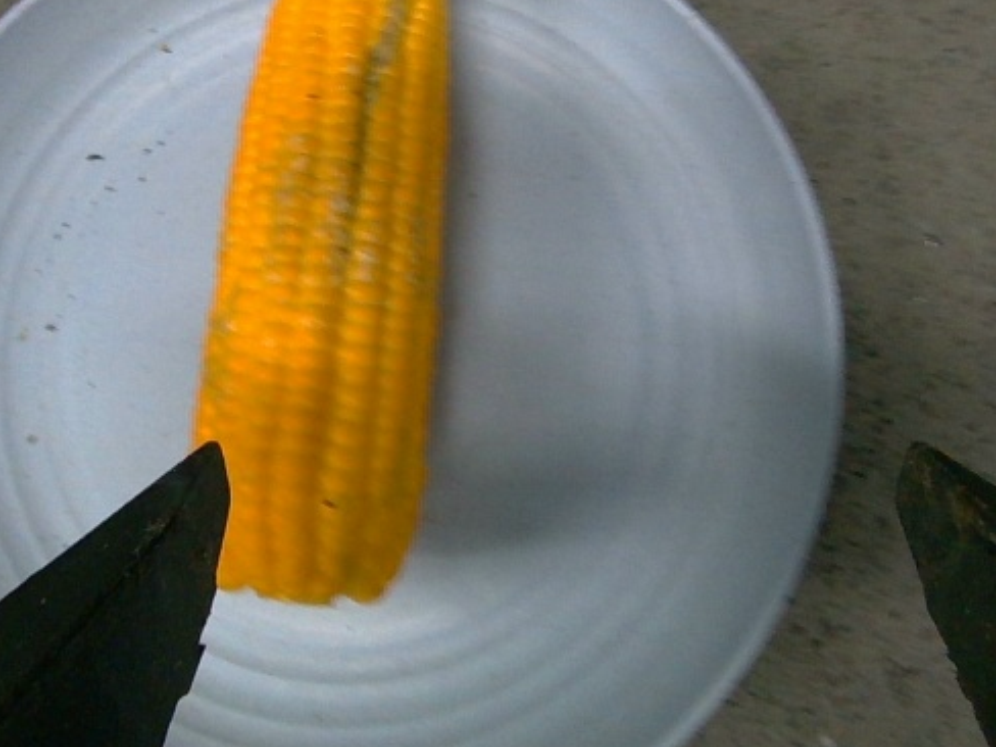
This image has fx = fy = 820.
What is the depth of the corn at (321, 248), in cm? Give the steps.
Physical size ≈ 4.5 cm
Edge pixels: (221, 240), (440, 258)
Size in the image = sqrt((440 - 221)^2 + (258 - 240)^2) = 220 px
Depth = focal length * physical size / size in the image = 820 * 4.5 / 220 = 16.8 cm
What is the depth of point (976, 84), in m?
0.21
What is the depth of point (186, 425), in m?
0.20
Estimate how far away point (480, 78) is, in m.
0.21
